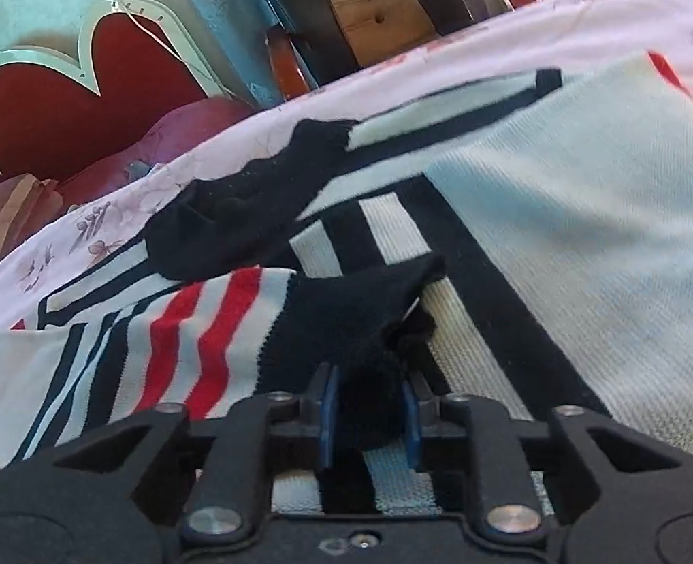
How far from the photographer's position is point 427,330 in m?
0.185

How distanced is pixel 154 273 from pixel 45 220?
1.561 m

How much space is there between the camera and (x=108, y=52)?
4.902 feet

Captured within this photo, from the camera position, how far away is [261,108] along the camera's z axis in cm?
160.8

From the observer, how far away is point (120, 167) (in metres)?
1.598

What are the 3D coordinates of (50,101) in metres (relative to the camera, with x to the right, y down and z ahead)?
(-1.134, -0.667, 1.602)

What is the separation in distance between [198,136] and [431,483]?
1505 millimetres

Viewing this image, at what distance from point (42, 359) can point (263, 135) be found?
0.799ft

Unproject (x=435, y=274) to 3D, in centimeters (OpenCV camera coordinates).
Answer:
(3.5, -0.3, 20.0)

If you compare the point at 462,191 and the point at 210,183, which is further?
the point at 210,183

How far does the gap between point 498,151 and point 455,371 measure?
10.9cm

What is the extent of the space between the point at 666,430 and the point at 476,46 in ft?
0.980

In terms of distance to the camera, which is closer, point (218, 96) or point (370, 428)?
point (370, 428)

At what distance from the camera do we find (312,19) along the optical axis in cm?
118.5

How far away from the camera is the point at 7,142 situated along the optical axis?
1.703 meters

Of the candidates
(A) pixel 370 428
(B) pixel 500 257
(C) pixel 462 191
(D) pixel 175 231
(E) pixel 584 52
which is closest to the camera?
(A) pixel 370 428

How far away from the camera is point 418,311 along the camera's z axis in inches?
7.57

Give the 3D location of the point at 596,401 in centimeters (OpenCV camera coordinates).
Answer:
(7.7, 3.8, 14.0)

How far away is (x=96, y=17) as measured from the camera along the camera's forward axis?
141.1 cm

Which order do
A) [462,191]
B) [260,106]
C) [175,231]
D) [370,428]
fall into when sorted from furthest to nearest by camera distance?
[260,106], [175,231], [462,191], [370,428]

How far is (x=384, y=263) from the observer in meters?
0.218

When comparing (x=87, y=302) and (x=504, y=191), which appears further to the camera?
(x=87, y=302)

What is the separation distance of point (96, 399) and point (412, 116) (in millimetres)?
248
